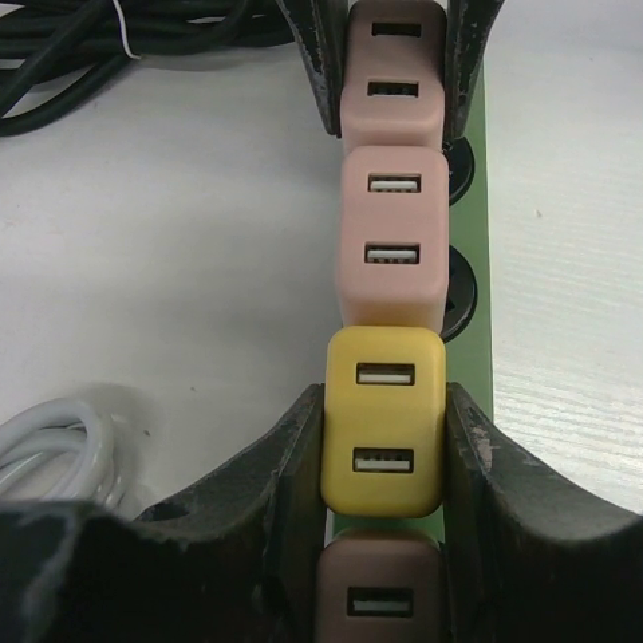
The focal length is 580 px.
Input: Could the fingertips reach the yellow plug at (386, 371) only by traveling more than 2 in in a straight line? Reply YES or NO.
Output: NO
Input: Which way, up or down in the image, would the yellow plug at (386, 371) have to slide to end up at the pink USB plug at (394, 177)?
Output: Up
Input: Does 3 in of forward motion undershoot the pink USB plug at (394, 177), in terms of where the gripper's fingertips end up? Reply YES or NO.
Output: NO
